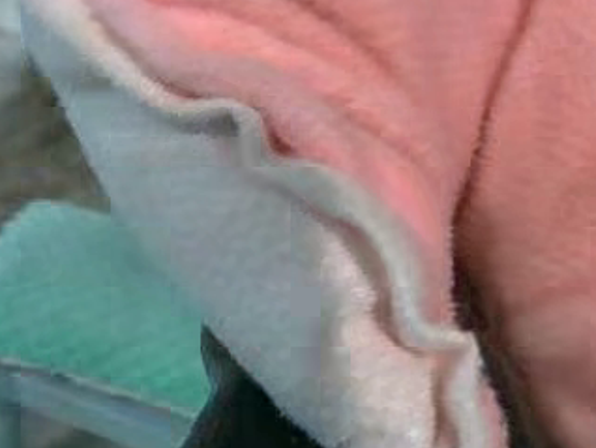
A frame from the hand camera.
Question: Estimate the distance that separates the spot at <298, 332> and the spot at <499, 308>. Give it in meters.
Answer: Roughly 0.033m.

Question: Work out how far the spot at <355, 90> is from the camera's viewpoint. Give it in meters.
Answer: Approximately 0.068m.

Question: Determine the additional camera distance of the spot at <476, 304> over the spot at <302, 415>. Give it in meters.
Answer: Approximately 0.025m.

Question: Identify whichever of the spot at <298, 332> and the spot at <559, 184> lies farther from the camera.
Answer: The spot at <559, 184> is the farther one.

Question: Tell me which of the spot at <499, 308> and the spot at <306, 445> is more distant from the lens.
Answer: Probably the spot at <499, 308>.

Question: Work out how far the spot at <476, 304> is from the spot at <306, 445>. Give it in meters.
Answer: ~0.032m

